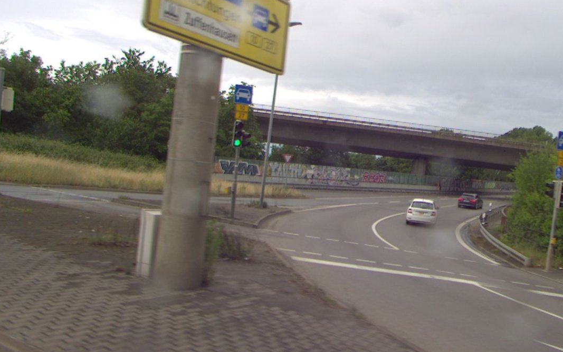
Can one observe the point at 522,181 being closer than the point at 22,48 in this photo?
Yes

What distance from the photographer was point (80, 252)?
27.1 ft

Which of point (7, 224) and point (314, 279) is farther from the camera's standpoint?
point (7, 224)

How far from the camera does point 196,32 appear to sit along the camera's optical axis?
6.25m

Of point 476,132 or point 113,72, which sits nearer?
point 113,72

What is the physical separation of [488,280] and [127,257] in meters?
8.67

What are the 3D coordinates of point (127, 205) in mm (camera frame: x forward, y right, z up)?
(18500, -5141, -966)

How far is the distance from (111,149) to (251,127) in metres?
19.3

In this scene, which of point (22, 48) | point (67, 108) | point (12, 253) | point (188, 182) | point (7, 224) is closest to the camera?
point (188, 182)

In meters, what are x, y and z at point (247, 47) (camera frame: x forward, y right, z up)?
(6.85, -0.41, 1.58)

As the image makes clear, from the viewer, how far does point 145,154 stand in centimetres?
4641

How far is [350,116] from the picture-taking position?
7826 cm

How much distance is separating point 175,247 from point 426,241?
656 inches

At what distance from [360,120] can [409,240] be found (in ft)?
192

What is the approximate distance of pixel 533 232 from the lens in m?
21.3

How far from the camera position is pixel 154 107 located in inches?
1884

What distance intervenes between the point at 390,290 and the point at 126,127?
3907 cm

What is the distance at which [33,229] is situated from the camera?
9762 mm

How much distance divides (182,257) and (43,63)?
4958cm

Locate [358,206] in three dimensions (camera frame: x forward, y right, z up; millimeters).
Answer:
(37445, 5669, -2113)

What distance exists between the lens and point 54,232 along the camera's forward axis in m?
9.68

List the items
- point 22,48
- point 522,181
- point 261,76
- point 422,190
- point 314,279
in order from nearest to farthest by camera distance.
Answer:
point 314,279 < point 261,76 < point 522,181 < point 22,48 < point 422,190

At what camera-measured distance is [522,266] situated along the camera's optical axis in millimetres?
17259
